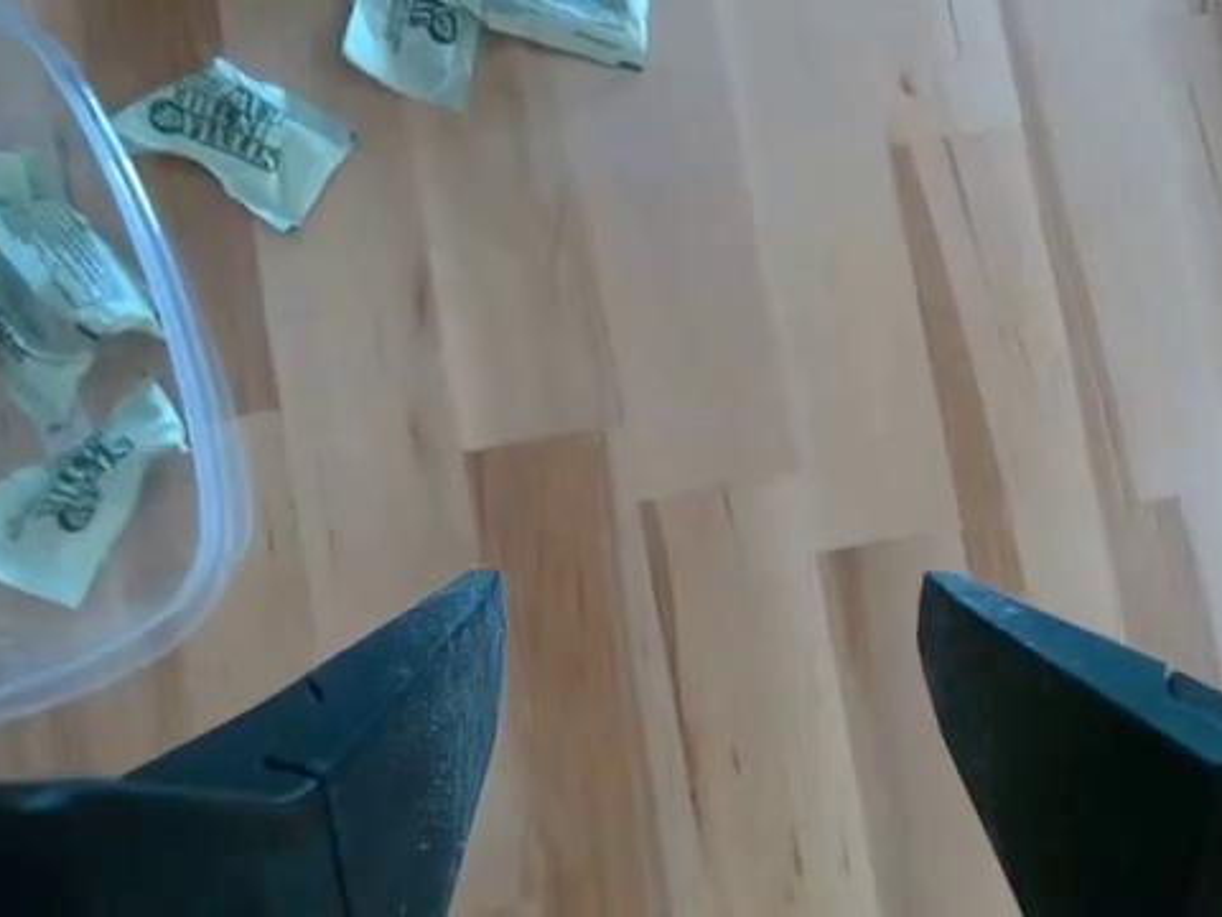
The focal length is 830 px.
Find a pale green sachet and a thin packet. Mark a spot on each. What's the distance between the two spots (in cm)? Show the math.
Pale green sachet: at (39, 526), depth ≈ 20.2 cm
Thin packet: at (57, 253), depth ≈ 19.8 cm
Offset across the image ≈ 6.7 cm
Depth offset = 20.2 - 19.8 = 0.4 cm
Distance = √(offset across the image² + depth offset²) = √(6.7² + 0.4²) = 6.7 cm
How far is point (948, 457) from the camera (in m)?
0.236
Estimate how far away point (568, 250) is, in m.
0.225
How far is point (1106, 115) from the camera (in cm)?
24.9
